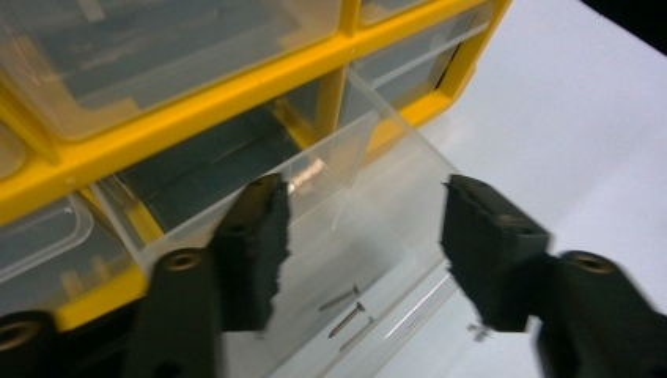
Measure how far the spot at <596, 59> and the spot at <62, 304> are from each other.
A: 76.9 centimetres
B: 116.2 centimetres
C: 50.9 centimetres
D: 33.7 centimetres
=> C
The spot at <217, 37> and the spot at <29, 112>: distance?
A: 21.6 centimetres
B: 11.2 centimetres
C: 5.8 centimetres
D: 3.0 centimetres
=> C
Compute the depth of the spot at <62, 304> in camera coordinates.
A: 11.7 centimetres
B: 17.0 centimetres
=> B
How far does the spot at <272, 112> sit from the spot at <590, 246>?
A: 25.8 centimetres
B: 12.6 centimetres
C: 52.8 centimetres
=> A
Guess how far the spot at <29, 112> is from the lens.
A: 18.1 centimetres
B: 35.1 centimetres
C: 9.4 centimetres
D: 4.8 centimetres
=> C
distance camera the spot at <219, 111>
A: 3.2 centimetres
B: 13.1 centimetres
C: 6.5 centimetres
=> B
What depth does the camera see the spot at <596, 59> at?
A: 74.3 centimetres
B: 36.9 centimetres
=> B
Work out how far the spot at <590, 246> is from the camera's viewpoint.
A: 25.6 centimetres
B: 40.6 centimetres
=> A
